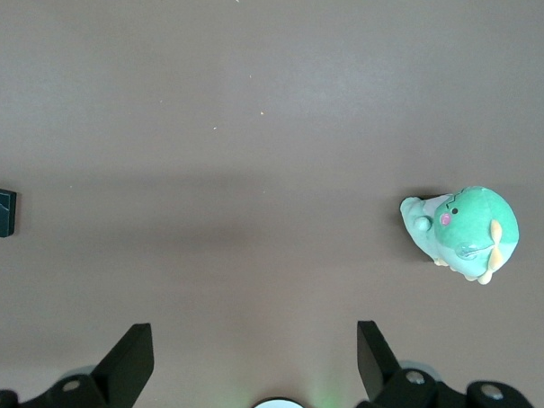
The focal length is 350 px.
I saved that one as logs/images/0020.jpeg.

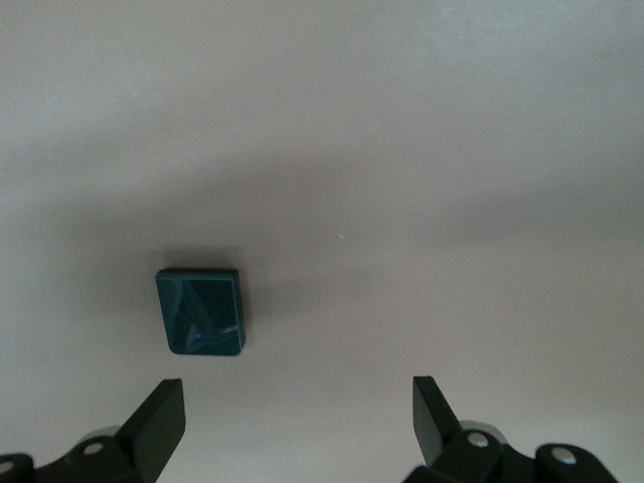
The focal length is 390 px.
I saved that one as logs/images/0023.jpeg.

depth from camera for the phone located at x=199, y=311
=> around 35 cm
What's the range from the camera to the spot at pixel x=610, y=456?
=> around 38 cm
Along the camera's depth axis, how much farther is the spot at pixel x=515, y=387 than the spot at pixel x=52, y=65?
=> around 6 cm
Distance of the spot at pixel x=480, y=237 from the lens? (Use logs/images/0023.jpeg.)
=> around 32 cm
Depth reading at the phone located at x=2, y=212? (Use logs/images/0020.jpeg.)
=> around 61 cm
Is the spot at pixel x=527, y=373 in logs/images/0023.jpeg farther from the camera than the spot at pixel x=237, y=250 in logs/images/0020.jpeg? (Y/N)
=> N
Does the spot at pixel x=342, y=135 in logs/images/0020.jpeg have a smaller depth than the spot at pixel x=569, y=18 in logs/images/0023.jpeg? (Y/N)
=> N
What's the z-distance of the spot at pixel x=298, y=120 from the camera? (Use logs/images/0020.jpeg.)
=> around 58 cm
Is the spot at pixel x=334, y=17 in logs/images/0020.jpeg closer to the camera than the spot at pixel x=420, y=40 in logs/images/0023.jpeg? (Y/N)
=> N
